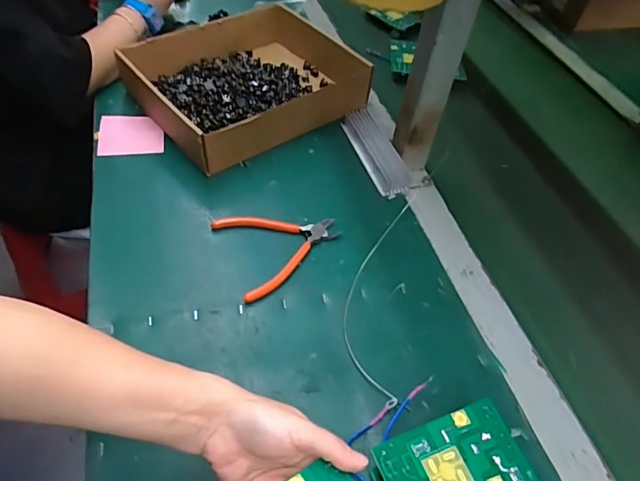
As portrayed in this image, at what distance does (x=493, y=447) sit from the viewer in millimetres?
381

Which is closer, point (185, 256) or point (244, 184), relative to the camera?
point (185, 256)

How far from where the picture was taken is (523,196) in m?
0.686

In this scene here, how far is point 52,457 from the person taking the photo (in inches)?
41.07

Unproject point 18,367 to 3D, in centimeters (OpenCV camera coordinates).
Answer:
(-18.3, 7.7, 28.4)

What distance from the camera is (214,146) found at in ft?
1.990

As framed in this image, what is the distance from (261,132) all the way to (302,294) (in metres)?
0.242

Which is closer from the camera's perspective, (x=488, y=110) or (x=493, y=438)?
(x=493, y=438)

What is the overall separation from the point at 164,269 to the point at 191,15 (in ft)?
1.963

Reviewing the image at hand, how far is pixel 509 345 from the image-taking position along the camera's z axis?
50.1 cm

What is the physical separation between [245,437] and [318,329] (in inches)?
7.95

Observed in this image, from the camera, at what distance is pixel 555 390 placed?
1.534ft

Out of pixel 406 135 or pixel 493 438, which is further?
pixel 406 135

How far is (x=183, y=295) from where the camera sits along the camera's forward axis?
0.502m

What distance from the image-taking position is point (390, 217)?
1.966ft

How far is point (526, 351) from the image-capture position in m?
0.495

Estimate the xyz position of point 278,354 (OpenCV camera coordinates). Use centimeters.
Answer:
(-4.1, 11.4, 47.0)

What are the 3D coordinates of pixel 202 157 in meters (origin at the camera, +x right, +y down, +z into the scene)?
(-0.157, -0.110, 0.628)

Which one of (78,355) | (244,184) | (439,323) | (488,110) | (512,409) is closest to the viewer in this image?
(78,355)

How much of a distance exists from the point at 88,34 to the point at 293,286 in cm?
50.9

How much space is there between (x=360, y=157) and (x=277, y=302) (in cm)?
26.8

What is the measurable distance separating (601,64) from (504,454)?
905 mm

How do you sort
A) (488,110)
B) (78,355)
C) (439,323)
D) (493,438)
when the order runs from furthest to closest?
(488,110) > (439,323) > (493,438) > (78,355)
